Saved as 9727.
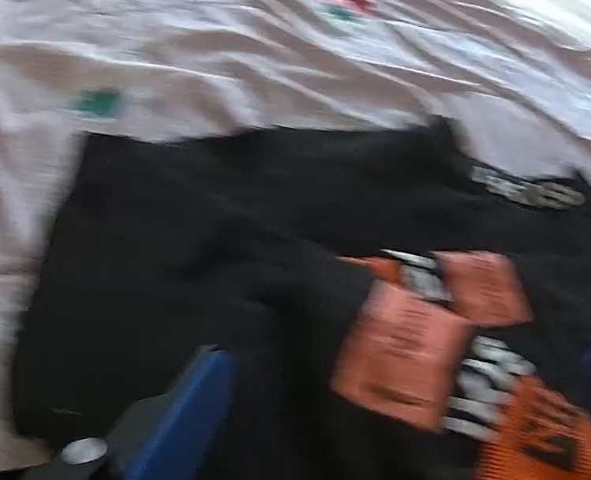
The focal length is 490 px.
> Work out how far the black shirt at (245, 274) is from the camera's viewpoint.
20.9 cm
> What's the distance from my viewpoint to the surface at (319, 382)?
16.9 cm
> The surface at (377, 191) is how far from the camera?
26.9 cm
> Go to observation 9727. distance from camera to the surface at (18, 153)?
24.0 cm
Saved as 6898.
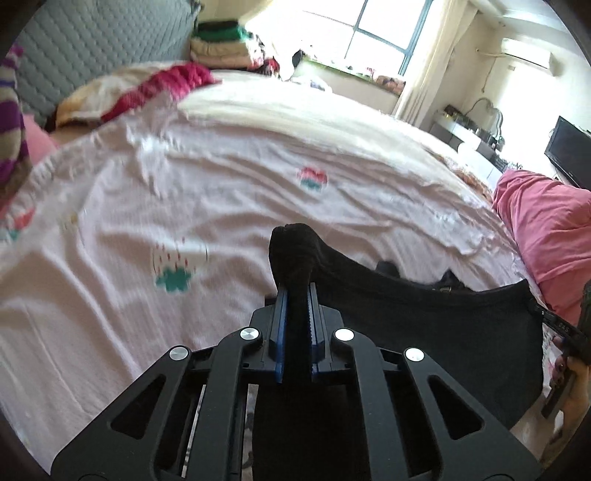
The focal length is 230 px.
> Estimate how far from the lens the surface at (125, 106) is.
36.2 cm
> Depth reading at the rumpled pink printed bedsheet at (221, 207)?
26.0 cm
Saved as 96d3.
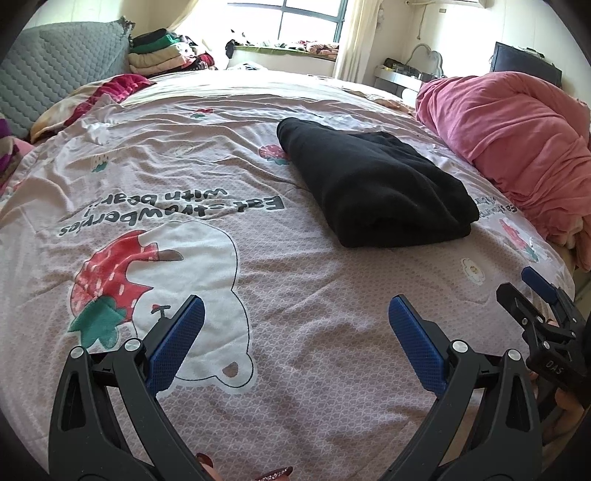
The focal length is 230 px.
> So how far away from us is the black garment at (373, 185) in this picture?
17.1 cm
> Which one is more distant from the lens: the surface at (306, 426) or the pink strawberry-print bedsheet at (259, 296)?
the pink strawberry-print bedsheet at (259, 296)
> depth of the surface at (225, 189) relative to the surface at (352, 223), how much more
7.5 cm
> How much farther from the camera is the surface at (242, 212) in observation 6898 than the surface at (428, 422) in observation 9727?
9.6 cm
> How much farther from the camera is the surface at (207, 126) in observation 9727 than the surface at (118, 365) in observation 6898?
16.9 cm
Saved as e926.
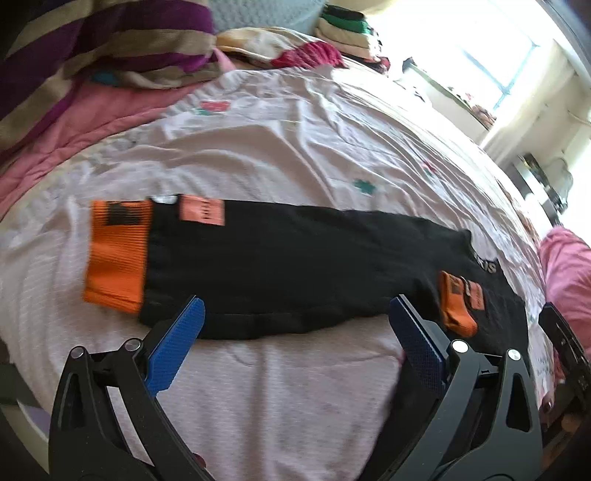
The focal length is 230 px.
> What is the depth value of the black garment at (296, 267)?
19.7 cm
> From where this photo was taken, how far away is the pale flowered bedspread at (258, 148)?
27.1 cm
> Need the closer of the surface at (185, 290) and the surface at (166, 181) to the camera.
the surface at (185, 290)
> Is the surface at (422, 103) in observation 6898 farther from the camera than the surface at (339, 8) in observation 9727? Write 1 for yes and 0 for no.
1
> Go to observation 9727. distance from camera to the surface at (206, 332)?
17.9 cm
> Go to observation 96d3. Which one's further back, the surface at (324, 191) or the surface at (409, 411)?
the surface at (324, 191)
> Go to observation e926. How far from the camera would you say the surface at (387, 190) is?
32.2 cm
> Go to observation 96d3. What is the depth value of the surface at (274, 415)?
9.3 cm
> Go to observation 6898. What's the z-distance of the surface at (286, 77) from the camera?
189.4 cm
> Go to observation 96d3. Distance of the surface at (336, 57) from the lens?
220.0 cm
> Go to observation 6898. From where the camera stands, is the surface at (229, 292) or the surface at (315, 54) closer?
the surface at (229, 292)
